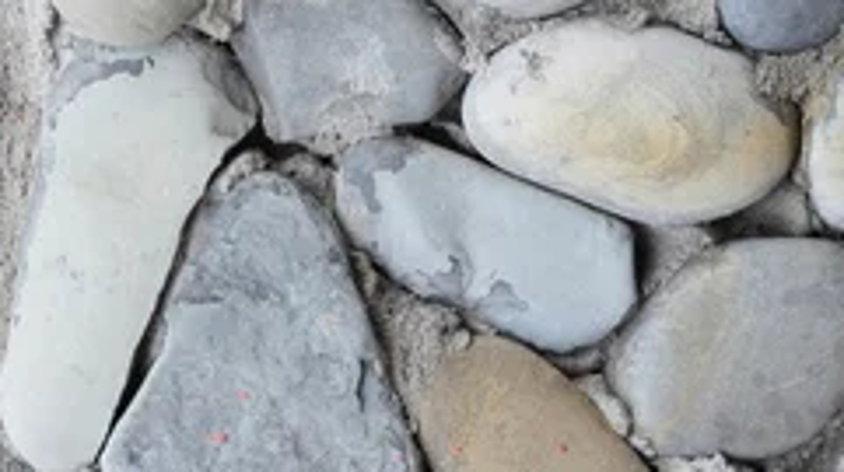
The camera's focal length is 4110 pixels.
In camera coordinates, the point at (x=768, y=148) has a depth of 1.3 meters.
In this image, the depth of the point at (x=660, y=379) is roughly 1.3 meters.
From the lens, the smooth river rock located at (x=632, y=120) is about 1.2 meters away.
The point at (x=429, y=263) sits 1.3 meters from the camera.
Judging by eye, the flat gray stone located at (x=264, y=372) is 1.3 meters from the camera.
